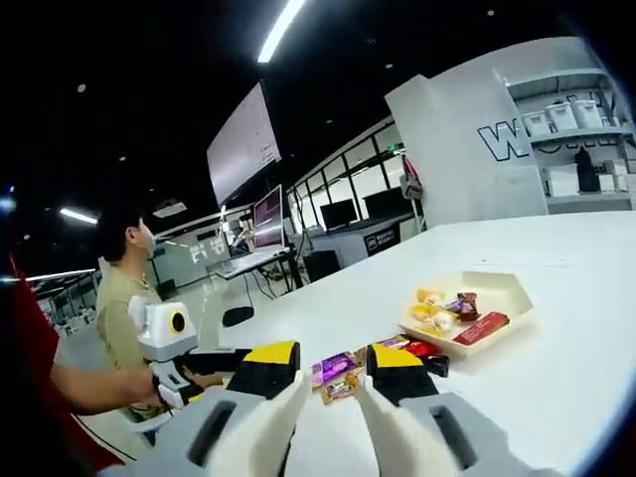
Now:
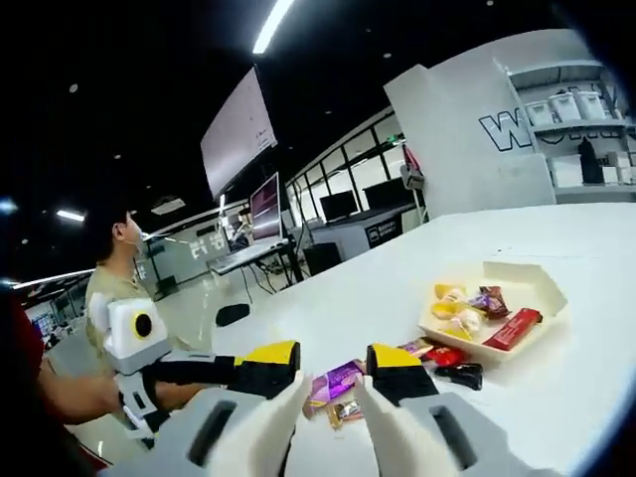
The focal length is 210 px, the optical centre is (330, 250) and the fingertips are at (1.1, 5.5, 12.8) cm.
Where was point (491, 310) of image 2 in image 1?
[463, 313]
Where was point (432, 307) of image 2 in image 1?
[412, 309]
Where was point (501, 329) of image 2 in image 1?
[468, 328]
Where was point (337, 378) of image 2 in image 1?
[329, 365]
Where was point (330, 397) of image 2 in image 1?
[323, 379]
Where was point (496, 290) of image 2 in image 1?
[471, 296]
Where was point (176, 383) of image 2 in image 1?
[200, 373]
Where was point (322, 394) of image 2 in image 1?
[316, 377]
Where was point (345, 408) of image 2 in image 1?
[335, 388]
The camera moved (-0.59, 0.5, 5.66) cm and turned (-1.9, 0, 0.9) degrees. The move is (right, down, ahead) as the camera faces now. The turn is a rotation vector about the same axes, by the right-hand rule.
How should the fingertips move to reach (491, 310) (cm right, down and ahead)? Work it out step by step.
Same point in image 1: (463, 313)
Lens distortion: too large to triangulate
Estimated depth ≈ 19.7 cm
Right of the camera ≈ 20.0 cm
Down from the camera ≈ 7.5 cm
Offset = (right, down, depth) - fingertips = (20.0, 7.5, 19.7) - (1.1, 5.5, 12.8) = (18.9, 2.0, 6.9) cm
Would closing now pinch that exact spot? no
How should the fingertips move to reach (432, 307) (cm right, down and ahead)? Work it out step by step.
Same point in image 1: (412, 309)
Lens distortion: too large to triangulate
Estimated depth ≈ 25.1 cm
Right of the camera ≈ 13.7 cm
Down from the camera ≈ 7.7 cm
Offset = (right, down, depth) - fingertips = (13.7, 7.7, 25.1) - (1.1, 5.5, 12.8) = (12.6, 2.2, 12.3) cm
Would closing now pinch that exact spot? no
